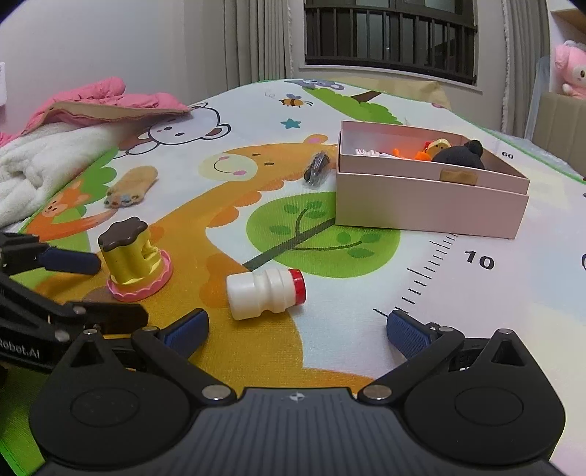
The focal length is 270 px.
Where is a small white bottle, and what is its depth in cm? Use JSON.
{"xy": [265, 293], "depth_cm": 14.5}
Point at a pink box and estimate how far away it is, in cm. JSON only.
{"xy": [432, 204], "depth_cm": 21.8}
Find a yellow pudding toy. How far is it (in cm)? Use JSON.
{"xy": [134, 256], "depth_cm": 15.7}
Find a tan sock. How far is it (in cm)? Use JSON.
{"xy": [132, 185], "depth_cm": 32.4}
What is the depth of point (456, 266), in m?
0.19
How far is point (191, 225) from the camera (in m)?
0.25
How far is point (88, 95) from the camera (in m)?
0.47
